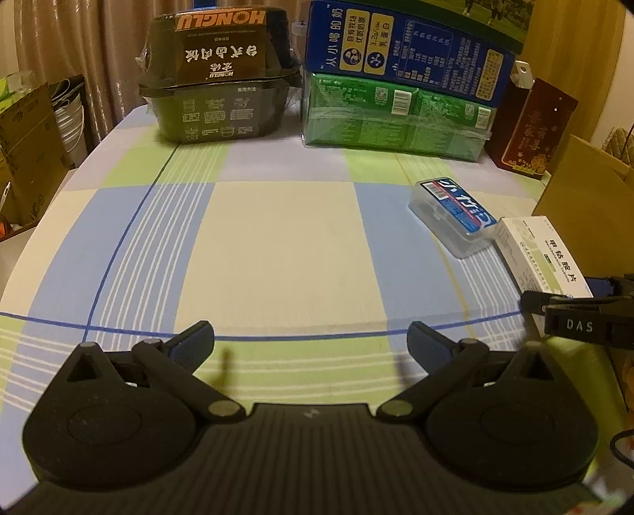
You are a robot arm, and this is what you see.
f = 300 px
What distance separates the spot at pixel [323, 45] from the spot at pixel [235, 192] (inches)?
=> Around 7.5 inches.
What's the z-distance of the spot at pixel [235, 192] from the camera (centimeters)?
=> About 28.0 centimeters.
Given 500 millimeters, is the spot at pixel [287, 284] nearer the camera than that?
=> Yes.
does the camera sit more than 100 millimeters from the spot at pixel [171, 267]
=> Yes.
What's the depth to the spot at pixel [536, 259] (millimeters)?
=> About 210 millimeters from the camera.
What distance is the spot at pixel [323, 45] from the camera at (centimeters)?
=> Roughly 26.8 centimeters from the viewpoint.
